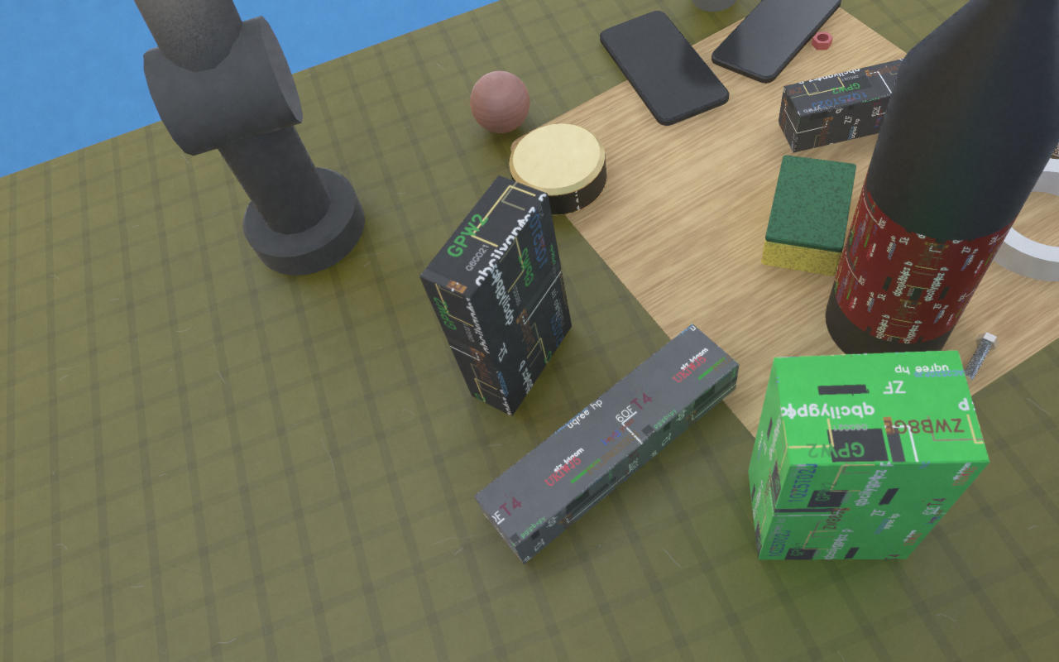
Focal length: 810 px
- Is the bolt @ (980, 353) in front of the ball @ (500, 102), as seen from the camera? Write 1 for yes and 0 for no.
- 1
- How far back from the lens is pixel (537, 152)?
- about 71.5 cm
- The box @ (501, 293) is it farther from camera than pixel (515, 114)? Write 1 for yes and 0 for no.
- 0
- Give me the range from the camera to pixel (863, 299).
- about 54.9 cm
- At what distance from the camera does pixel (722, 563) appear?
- about 54.0 cm
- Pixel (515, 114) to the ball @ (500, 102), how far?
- about 1.9 cm
